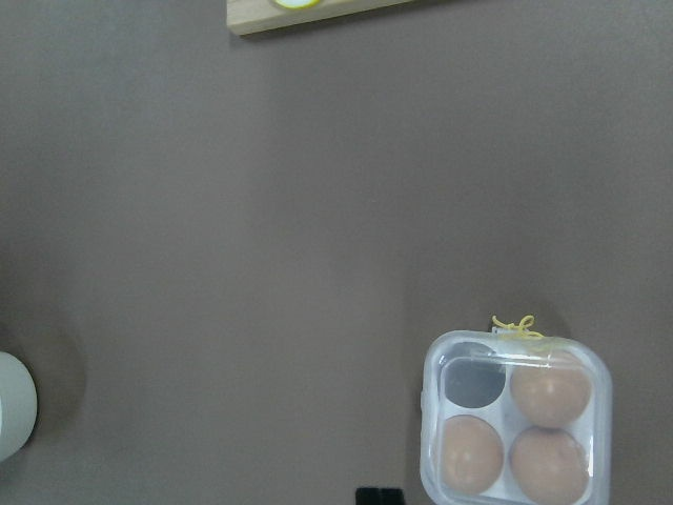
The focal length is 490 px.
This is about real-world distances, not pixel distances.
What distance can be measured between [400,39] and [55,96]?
0.342 m

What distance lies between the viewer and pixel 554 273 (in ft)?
1.049

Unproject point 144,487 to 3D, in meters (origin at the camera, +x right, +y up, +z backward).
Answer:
(-0.164, -0.201, -0.413)

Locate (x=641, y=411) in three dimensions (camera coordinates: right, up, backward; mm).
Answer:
(187, -99, -298)

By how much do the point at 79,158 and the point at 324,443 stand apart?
34.3cm

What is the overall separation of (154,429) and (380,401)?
202 millimetres

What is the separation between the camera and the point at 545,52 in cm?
33.0

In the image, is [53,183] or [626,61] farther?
[53,183]

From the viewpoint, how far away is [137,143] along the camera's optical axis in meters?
0.438

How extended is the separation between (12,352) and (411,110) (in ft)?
1.438

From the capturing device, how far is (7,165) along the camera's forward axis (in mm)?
490

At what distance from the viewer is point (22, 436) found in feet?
1.447

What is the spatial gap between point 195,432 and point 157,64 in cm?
32.2

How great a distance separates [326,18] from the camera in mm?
383

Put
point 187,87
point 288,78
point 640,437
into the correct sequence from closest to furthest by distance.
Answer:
point 640,437, point 288,78, point 187,87

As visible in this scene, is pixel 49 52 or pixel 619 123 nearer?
pixel 619 123

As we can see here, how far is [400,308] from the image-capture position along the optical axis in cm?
35.2

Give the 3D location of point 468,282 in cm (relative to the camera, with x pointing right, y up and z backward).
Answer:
(9.1, -2.2, -33.7)

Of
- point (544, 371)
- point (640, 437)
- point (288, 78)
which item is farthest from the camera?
point (288, 78)

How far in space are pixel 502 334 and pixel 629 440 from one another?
0.338 ft

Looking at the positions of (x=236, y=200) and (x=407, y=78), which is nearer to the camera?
(x=407, y=78)

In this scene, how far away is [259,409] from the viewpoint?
383mm

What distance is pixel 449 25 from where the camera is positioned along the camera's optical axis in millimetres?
353
